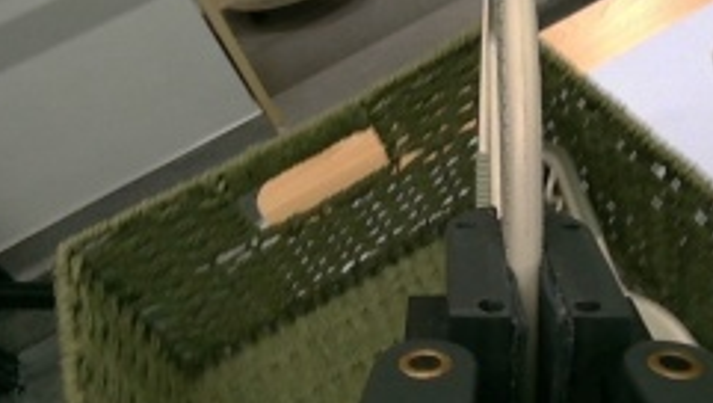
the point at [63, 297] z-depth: 30.6 centimetres
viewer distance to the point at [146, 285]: 35.8 centimetres
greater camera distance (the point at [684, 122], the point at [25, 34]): the point at [25, 34]
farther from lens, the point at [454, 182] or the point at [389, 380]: the point at [454, 182]
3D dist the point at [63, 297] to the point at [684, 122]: 37.2 centimetres
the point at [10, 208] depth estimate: 146.5 centimetres
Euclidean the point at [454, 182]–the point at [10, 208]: 132.7 centimetres
